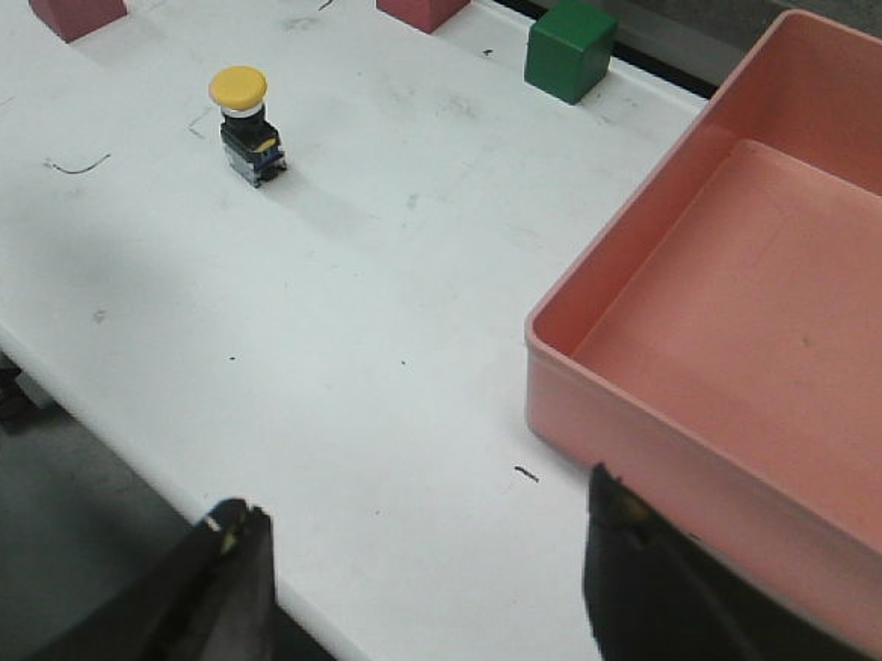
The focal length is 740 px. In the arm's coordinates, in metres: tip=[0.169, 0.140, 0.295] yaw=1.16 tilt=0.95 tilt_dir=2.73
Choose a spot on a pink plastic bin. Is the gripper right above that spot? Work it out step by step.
Pink plastic bin: at (713, 347)
Spot straight below the gripper: below the picture
Offset right in the picture: about 0.178 m
Offset up in the picture: about 0.215 m
Picture right, in the arm's axes = (cos(yaw), sin(yaw)) = (cos(1.16), sin(1.16)) = (0.399, 0.917)
Picture up, in the arm's axes = (-sin(yaw), cos(yaw)) = (-0.917, 0.399)
Move = offset right * picture right + offset up * picture up = 0.178 * (0.399, 0.917) + 0.215 * (-0.917, 0.399) = (-0.126, 0.249) m
Target = tip + move = (0.169, 0.140) + (-0.126, 0.249) = (0.043, 0.389) m
Distance to move = sqrt((-0.126)^2 + 0.249^2) = 0.279 m
Lined up (within 0.02 m)? 0.279 >= 0.02, so no
